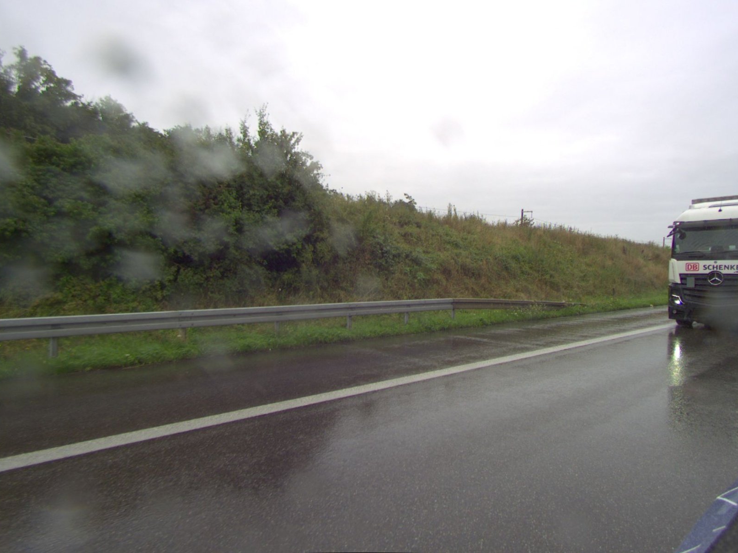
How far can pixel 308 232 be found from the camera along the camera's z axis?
14.8 m

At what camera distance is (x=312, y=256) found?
14153mm

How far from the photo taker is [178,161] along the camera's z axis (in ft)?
41.2

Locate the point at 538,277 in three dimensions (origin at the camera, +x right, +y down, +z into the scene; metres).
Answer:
(8.93, 0.03, 24.29)

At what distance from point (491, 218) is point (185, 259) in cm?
2238

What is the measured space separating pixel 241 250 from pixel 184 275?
168cm

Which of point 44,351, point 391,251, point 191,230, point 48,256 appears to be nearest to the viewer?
point 44,351

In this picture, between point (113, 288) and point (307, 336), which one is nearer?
point (307, 336)

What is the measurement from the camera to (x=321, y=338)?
32.7ft

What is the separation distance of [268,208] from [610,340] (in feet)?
31.8

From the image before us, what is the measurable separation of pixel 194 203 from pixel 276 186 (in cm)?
260

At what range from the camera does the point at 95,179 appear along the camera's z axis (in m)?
10.5

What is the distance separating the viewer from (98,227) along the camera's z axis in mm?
9862

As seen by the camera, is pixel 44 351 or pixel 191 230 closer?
pixel 44 351

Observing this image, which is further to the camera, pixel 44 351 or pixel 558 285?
pixel 558 285

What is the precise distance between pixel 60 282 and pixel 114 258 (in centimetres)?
116

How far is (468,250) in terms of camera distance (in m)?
22.8

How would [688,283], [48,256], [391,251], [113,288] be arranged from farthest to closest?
[391,251] > [688,283] > [113,288] > [48,256]

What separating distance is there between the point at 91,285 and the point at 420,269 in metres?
12.0

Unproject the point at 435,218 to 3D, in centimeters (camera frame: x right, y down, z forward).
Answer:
(374, -316, 2571)

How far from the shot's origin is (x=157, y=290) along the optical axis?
11365 mm

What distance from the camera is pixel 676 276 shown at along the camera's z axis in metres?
13.7

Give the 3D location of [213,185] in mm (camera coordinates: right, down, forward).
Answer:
(-4442, -2515, 12977)
